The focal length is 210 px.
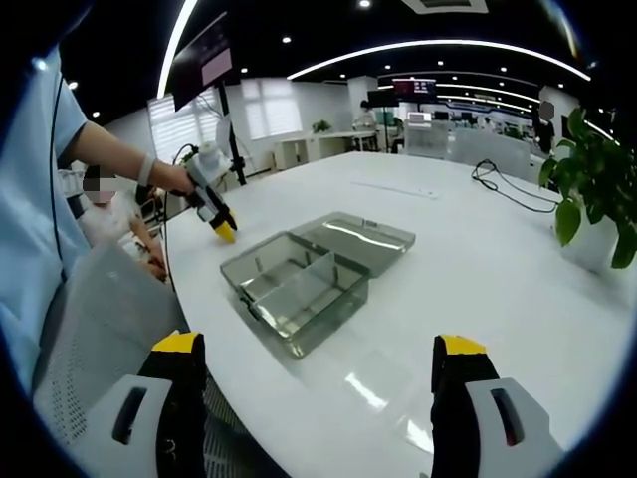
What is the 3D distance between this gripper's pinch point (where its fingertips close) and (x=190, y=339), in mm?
82

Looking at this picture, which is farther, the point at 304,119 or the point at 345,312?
the point at 304,119

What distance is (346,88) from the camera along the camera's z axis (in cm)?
536.5

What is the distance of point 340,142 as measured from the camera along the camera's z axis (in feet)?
12.829

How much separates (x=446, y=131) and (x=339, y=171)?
4.916ft

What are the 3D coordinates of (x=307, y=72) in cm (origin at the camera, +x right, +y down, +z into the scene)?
(-31.9, -446.4, 415.2)

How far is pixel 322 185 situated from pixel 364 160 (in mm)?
429

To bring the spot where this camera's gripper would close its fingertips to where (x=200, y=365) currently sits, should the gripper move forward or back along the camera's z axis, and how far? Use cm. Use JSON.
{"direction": "back", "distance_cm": 5.6}

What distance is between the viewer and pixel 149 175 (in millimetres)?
279

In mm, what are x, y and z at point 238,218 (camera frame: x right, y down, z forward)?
(-215, -66, 528)

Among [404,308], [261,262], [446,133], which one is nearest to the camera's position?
[404,308]

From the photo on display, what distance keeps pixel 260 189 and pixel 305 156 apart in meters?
4.286

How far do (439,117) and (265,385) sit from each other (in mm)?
6723

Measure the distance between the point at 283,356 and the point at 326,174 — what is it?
0.720 m

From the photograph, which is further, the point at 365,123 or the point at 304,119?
the point at 304,119

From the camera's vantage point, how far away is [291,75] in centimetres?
414.4

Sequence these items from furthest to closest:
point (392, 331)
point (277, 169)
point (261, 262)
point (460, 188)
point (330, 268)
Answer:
point (277, 169), point (460, 188), point (261, 262), point (330, 268), point (392, 331)

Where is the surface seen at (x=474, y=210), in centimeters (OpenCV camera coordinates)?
(36.4, -7.7, 39.2)

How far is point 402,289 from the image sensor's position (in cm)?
24.3

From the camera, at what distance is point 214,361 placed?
183mm

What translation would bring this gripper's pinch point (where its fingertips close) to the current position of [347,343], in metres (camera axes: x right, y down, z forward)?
(0.025, 0.038, 0.068)

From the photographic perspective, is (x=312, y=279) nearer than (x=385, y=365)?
No

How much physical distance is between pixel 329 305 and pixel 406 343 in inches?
3.51

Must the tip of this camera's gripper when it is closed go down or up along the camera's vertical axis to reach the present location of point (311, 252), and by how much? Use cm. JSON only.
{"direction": "up", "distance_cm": 4.9}

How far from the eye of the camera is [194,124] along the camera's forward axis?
136.50 inches

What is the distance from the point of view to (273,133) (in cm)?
464.9

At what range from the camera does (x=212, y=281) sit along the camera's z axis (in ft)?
1.010
